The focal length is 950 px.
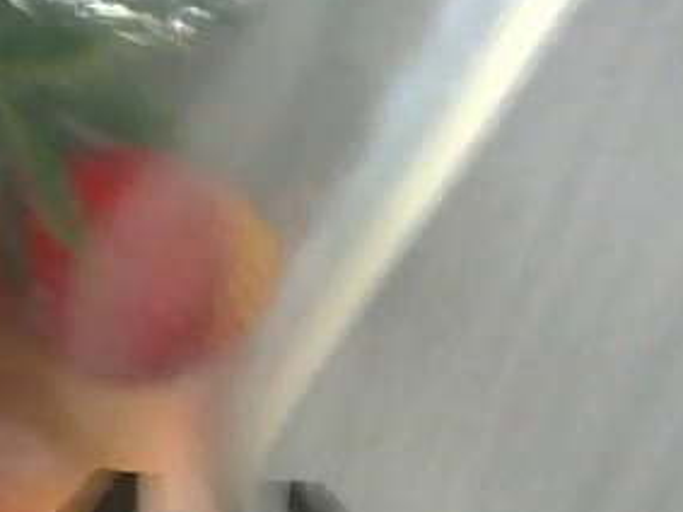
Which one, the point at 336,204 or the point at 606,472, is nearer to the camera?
the point at 336,204

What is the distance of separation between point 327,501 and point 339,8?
0.117 metres

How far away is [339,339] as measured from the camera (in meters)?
0.227

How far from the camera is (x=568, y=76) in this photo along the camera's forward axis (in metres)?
0.213

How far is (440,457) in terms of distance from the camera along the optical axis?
23.4 cm

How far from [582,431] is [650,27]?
3.62 inches

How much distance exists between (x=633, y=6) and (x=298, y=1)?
0.070 metres

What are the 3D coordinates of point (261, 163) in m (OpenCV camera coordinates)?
(-0.017, -0.019, 0.199)

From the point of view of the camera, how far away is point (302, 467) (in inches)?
9.23

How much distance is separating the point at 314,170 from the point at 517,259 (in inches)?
2.05

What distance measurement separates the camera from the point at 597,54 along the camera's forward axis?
0.213 meters

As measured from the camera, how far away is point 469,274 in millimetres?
224

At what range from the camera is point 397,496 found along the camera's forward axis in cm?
23.7

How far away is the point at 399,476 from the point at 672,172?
0.307 feet

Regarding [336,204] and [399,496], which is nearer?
[336,204]

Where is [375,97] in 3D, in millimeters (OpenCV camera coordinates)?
(7, -33, 207)

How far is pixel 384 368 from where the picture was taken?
0.229 m

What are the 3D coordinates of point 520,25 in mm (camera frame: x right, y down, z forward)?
(36, -47, 210)

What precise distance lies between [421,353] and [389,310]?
0.013 meters

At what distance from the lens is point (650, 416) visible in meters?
0.233
